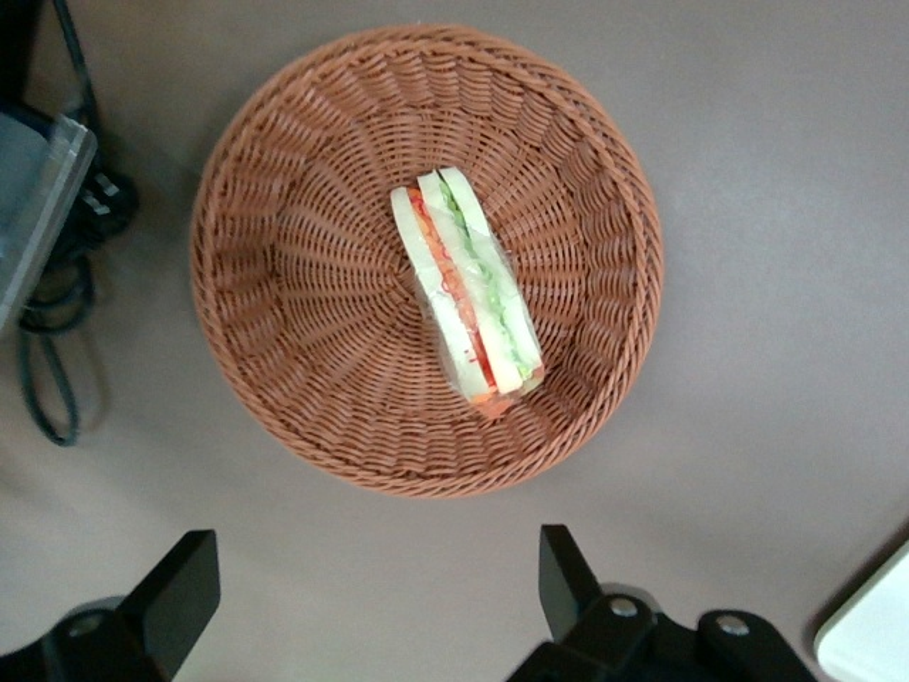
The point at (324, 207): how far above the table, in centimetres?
1.6 cm
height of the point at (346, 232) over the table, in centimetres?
1.7 cm
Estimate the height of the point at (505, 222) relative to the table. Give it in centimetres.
1.6 cm
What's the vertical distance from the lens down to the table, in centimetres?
38.8 cm
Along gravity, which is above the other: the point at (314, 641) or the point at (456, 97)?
The point at (456, 97)
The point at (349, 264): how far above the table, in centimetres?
1.6 cm
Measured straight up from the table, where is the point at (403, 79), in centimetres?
3.8 cm
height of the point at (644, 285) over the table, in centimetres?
5.7 cm
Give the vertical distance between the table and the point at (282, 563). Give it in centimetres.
0.0 cm
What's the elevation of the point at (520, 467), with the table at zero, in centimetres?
5.7 cm
